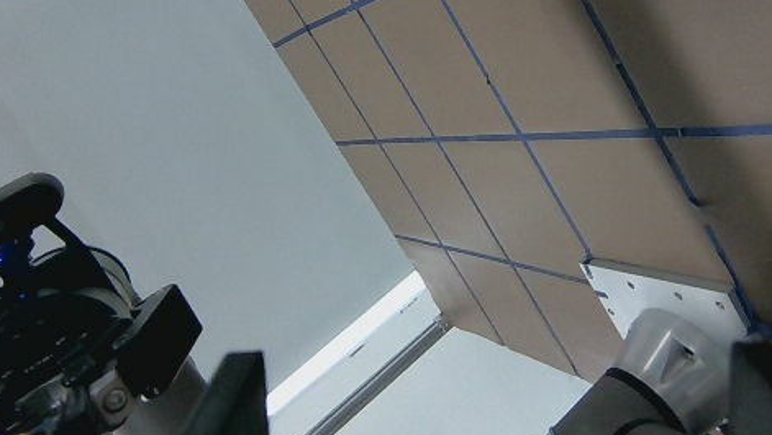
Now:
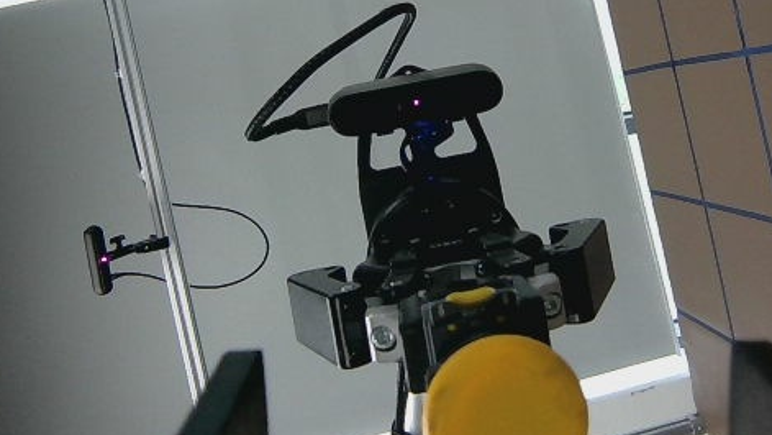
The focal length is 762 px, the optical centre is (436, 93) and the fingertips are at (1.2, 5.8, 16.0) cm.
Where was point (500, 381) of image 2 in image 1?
out of view
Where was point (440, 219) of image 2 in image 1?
[34, 337]
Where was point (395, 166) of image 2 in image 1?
out of view
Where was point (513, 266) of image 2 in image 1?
[79, 378]
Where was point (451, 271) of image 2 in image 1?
[40, 394]
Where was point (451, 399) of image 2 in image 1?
out of view
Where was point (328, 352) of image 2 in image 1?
out of view
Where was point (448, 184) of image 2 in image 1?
[39, 299]
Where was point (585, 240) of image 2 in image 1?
[147, 320]
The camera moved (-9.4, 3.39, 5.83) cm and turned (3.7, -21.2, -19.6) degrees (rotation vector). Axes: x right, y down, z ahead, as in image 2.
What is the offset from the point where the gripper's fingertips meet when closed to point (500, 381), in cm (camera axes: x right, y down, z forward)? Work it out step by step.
Same point in image 1: out of view, so can't triangulate
Depth ≈ 17.8 cm
Right of the camera = (x − centre x) × depth ÷ focal length = (500 − 436) × 17.8 ÷ 762 = 1.5 cm
Down from the camera = (y − centre y) × depth ÷ focal length = (381 − 93) × 17.8 ÷ 762 = 6.7 cm
Offset = (right, down, depth) − fingertips = (1.5, 6.7, 17.8) − (1.2, 5.8, 16.0) = (0.3, 0.9, 1.8) cm
Between the fingers? no
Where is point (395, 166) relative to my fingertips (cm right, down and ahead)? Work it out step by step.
Same point in image 1: out of view, so can't triangulate
Depth ≈ 41.1 cm
Right of the camera = (x − centre x) × depth ÷ focal length = (395 − 436) × 41.1 ÷ 762 = -2.2 cm
Down from the camera = (y − centre y) × depth ÷ focal length = (166 − 93) × 41.1 ÷ 762 = 3.9 cm
Offset = (right, down, depth) − fingertips = (-2.2, 3.9, 41.1) − (1.2, 5.8, 16.0) = (-3.4, -1.9, 25.1) cm
Between the fingers? no
